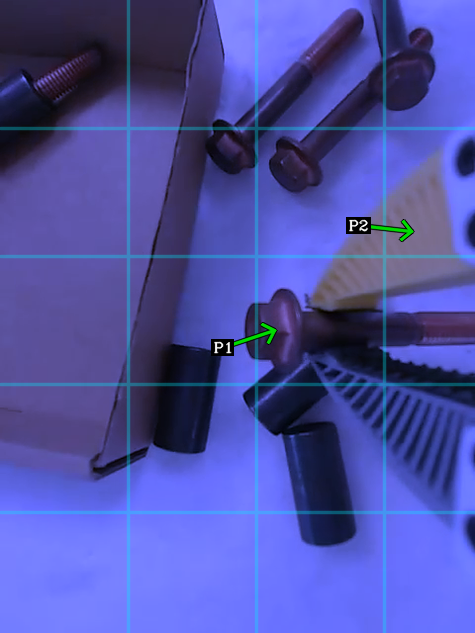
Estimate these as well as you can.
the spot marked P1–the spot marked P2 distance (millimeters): 38
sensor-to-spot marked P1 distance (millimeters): 109
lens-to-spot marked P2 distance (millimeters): 90
